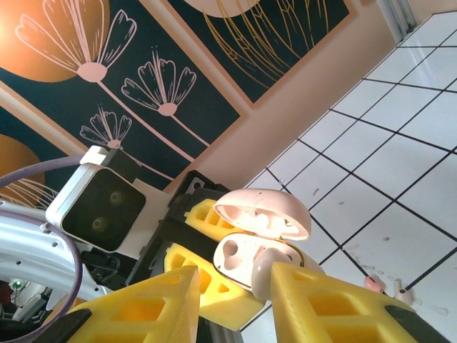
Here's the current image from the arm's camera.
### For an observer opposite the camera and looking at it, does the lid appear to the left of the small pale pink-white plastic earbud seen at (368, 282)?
no

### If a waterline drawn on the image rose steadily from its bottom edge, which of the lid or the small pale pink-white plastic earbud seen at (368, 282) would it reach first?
the small pale pink-white plastic earbud

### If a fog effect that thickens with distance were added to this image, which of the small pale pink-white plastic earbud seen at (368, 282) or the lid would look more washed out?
the small pale pink-white plastic earbud

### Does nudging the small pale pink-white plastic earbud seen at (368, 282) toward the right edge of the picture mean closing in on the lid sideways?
no

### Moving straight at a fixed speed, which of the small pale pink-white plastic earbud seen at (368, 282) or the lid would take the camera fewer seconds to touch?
the lid

